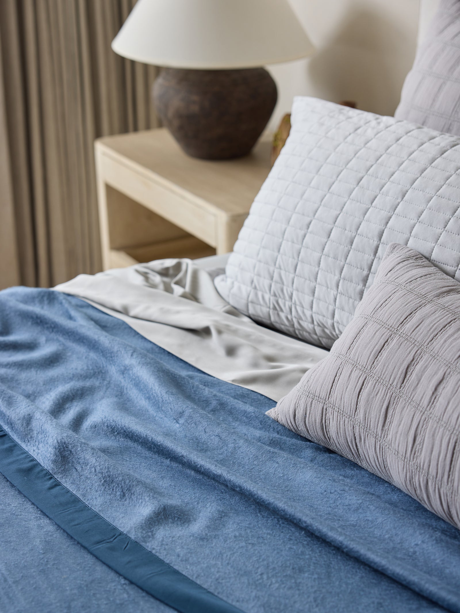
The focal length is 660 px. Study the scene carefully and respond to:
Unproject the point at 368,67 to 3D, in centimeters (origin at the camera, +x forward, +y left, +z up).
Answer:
(178, -37, 65)

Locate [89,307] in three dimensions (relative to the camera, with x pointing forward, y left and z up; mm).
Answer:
(1123, 240, -1)

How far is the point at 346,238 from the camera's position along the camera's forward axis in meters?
0.90

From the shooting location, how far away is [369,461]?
69 cm

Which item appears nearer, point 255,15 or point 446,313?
point 446,313

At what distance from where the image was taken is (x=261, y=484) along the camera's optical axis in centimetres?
68

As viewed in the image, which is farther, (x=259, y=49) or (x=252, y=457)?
(x=259, y=49)

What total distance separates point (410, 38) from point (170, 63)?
1.96ft

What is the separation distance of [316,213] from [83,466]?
1.54ft

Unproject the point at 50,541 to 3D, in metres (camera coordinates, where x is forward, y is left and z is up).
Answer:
(0.62, 0.17, -0.22)

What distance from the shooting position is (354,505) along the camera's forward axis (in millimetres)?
652

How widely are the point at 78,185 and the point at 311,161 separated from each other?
1.59 metres

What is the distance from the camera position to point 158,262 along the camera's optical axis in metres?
1.27

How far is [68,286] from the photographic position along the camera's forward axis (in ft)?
3.90

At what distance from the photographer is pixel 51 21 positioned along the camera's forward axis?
215 centimetres

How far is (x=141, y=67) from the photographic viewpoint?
2.36 meters

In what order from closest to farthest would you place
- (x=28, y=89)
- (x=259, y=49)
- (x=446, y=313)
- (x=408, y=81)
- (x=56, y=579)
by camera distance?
(x=56, y=579) → (x=446, y=313) → (x=408, y=81) → (x=259, y=49) → (x=28, y=89)

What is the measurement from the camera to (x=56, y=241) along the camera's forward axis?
239 cm

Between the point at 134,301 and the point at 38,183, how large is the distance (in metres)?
1.36

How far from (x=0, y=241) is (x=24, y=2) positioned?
774 millimetres

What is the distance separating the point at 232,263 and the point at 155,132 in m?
1.20

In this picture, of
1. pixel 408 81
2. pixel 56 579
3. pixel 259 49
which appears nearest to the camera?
pixel 56 579

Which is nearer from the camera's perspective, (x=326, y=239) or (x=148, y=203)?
(x=326, y=239)
